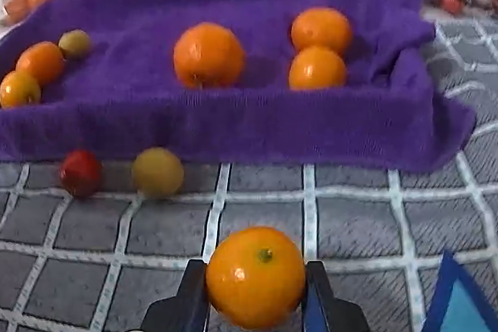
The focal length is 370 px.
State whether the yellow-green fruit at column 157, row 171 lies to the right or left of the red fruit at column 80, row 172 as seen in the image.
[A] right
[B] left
A
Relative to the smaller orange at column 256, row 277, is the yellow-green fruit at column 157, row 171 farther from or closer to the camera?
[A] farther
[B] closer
A
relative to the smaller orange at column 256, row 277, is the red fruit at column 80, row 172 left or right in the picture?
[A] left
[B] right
A
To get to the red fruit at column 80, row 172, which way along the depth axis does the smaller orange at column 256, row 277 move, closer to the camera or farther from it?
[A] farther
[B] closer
A
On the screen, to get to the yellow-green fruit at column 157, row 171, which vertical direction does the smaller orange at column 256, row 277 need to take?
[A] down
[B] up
B
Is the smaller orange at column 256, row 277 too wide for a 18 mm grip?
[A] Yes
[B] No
A
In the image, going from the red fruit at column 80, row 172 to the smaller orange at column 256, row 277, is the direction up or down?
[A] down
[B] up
A
